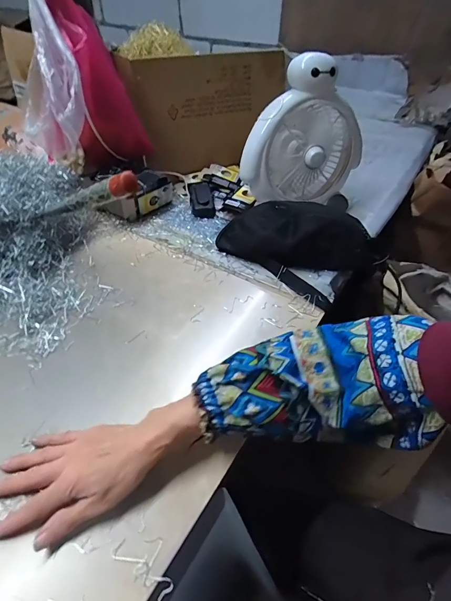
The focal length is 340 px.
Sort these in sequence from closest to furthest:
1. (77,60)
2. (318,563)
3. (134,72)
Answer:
(318,563) < (77,60) < (134,72)

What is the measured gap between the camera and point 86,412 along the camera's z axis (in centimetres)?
40.9

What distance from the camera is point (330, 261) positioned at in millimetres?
561

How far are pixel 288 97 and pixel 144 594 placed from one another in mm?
688

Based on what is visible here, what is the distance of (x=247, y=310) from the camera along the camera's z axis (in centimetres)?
52.9

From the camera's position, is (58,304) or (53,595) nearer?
(53,595)

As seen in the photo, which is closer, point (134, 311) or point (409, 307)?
point (134, 311)

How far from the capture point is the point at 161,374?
453 mm

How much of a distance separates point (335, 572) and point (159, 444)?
329mm

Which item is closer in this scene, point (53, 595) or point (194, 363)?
point (53, 595)

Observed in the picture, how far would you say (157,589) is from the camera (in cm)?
29.3

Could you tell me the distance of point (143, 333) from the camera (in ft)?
1.625

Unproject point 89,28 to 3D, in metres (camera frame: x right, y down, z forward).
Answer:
(-0.227, -0.454, 0.567)

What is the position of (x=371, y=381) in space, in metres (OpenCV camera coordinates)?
(0.126, 0.070, 0.292)

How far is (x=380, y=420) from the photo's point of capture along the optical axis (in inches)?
11.79

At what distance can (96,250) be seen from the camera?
2.071 ft

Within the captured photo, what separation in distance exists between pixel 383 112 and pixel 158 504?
1363 mm

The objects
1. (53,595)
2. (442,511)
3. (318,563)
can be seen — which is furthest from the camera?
(442,511)

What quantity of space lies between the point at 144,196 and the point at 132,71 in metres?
0.227

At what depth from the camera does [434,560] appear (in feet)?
1.380

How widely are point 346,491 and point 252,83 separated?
1.115m

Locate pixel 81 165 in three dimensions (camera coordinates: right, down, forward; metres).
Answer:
(-0.283, -0.266, 0.669)

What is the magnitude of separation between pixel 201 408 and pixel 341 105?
588mm
